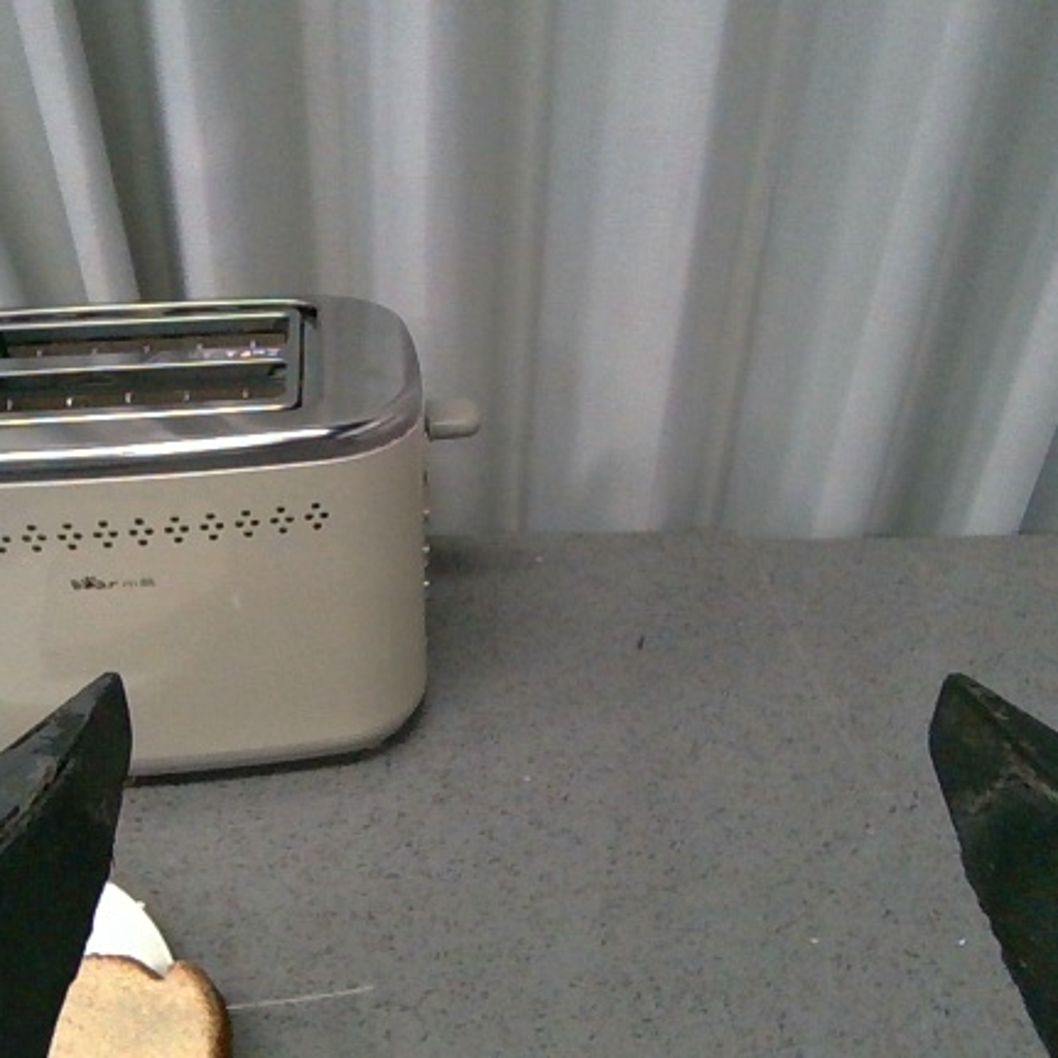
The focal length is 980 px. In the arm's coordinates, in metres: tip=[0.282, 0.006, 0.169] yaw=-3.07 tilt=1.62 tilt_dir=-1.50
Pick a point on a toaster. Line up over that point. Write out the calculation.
Toaster: at (165, 494)
Going straight down, the gripper lands: below the image
Error right in the image ~ -0.110 m
Error up in the image ~ 0.239 m
Image right, in the arm's axes = (cos(yaw), sin(yaw)) = (cos(-3.07), sin(-3.07)) = (-0.997, -0.072)
Image up, in the arm's axes = (-sin(yaw), cos(yaw)) = (0.072, -0.997)
Move = error right * image right + error up * image up = -0.110 * (-0.997, -0.072) + 0.239 * (0.072, -0.997) = (0.127, -0.230) m
New position = tip + move = (0.282, 0.006) + (0.127, -0.230) = (0.409, -0.224) m
Length of the move = sqrt(0.127**2 + (-0.230)**2) = 0.263 m
Lined up before moving (within 0.02 m)? 0.263 >= 0.02, so no
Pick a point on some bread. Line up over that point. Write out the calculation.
Bread: at (126, 1010)
Going straight down, the gripper lands: below the image
Error right in the image ~ -0.119 m
Error up in the image ~ 0.130 m
Image right, in the arm's axes = (cos(yaw), sin(yaw)) = (cos(-3.07), sin(-3.07)) = (-0.997, -0.072)
Image up, in the arm's axes = (-sin(yaw), cos(yaw)) = (0.072, -0.997)
Move = error right * image right + error up * image up = -0.119 * (-0.997, -0.072) + 0.130 * (0.072, -0.997) = (0.128, -0.121) m
New position = tip + move = (0.282, 0.006) + (0.128, -0.121) = (0.410, -0.115) m
Length of the move = sqrt(0.128**2 + (-0.121)**2) = 0.176 m
Lined up before moving (within 0.02 m)? 0.176 >= 0.02, so no
